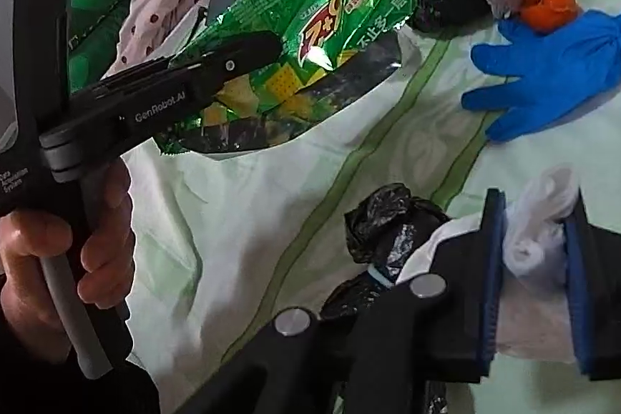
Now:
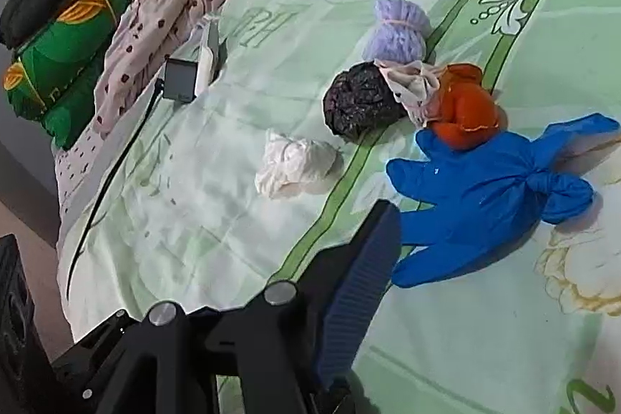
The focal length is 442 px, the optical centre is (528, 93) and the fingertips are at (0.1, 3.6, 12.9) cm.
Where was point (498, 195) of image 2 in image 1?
[595, 50]
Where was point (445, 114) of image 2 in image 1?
[530, 3]
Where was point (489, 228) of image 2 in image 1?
[586, 80]
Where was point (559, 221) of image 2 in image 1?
out of view
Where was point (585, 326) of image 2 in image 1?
out of view
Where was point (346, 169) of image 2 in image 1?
[425, 59]
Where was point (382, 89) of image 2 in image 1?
out of view
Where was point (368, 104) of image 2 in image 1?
out of view
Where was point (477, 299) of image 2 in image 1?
[575, 142]
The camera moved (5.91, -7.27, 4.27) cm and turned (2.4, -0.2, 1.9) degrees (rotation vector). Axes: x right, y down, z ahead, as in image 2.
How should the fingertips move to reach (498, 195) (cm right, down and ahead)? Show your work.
Match in image 1: (595, 50)
Lens distortion: small
Corrected for the turn = (595, 50) rotated by (-2.4, 0.2, -1.9) degrees = (595, 66)
Disparity in y = 66 − 195 = -129 px
Pixels from centre = 66 − 93 = -27 px
Depth = (focal length × move down − pixels from centre × move ahead) ÷ disparity = (442 × (-7.27) − (-27) × 4.27) ÷ (-129) = (-3213.34 − (-115.29)) ÷ (-129) = -3098.05 ÷ (-129) = 24.0 cm
Right of the camera ≈ -1.7 cm
Down from the camera ≈ 5.7 cm
Offset = (right, down, depth) − fingertips = (-1.7, 5.7, 24.0) − (0.1, 3.6, 12.9) = (-1.8, 2.1, 11.1) cm
Would the fingertips close on that exact spot? no
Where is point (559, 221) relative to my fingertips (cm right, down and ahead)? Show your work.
Match in image 1: out of view, so can't triangulate
Depth ≈ 22.7 cm
Right of the camera ≈ 1.7 cm
Down from the camera ≈ 6.8 cm
Offset = (right, down, depth) − fingertips = (1.7, 6.8, 22.7) − (0.1, 3.6, 12.9) = (1.6, 3.2, 9.8) cm
Would the fingertips close on that exact spot? no
